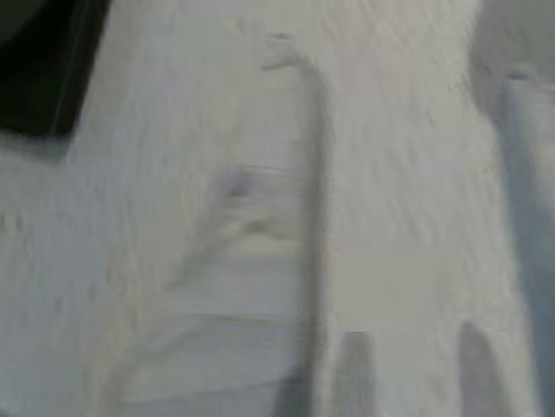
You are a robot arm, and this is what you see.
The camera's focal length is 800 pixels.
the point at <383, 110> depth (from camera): 26 centimeters
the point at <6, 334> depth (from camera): 33 centimeters
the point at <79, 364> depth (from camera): 31 centimeters
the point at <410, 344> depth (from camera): 25 centimeters
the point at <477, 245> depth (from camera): 25 centimeters
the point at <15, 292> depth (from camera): 33 centimeters
